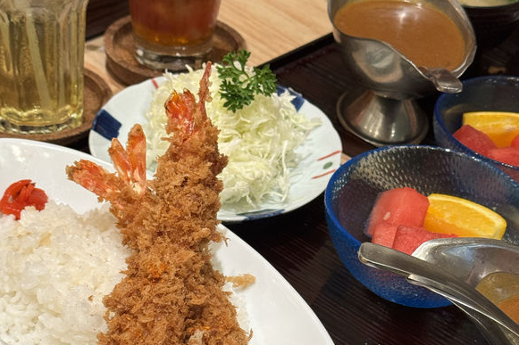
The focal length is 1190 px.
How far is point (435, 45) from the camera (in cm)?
81.9
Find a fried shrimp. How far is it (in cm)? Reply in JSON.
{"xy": [178, 307], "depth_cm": 62.9}
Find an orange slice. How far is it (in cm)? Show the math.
Position in the image: (463, 217)
Edges: (428, 209), (505, 227)
Span in the image = √((505 - 428)² + (227 - 209)²) = 79 px
Real span ≈ 4.8 cm
Distance = focal length · real span / span in the image = 1190 · 4.8 / 79 = 72.3 cm
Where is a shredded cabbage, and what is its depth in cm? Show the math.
Position in the image: (241, 139)
Edges: (154, 94), (293, 168)
Span in the image = √((293 - 154)² + (168 - 94)²) = 157 px
Real span ≈ 10.3 cm
Distance = focal length · real span / span in the image = 1190 · 10.3 / 157 = 78.1 cm
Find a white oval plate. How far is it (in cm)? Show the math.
Position in the image: (301, 176)
Edges: (97, 115), (331, 172)
Span in the image = √((331 - 97)² + (172 - 115)²) = 241 px
Real span ≈ 15.8 cm
Distance = focal length · real span / span in the image = 1190 · 15.8 / 241 = 78.0 cm
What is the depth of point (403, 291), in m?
0.686
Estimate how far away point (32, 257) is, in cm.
66.4
